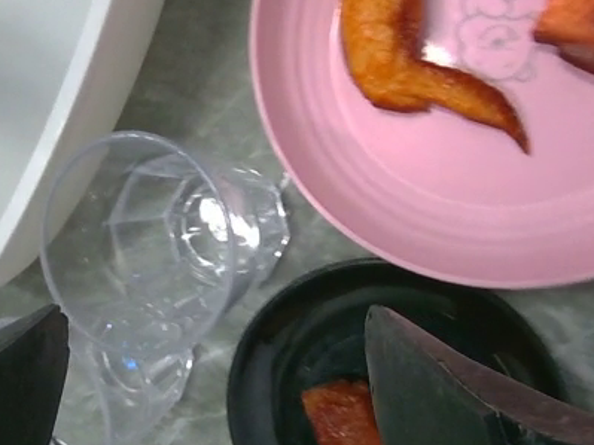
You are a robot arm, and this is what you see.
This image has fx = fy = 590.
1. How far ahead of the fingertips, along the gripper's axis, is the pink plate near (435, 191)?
3.8in or so.
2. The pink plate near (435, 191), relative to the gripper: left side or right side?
Right, no doubt.
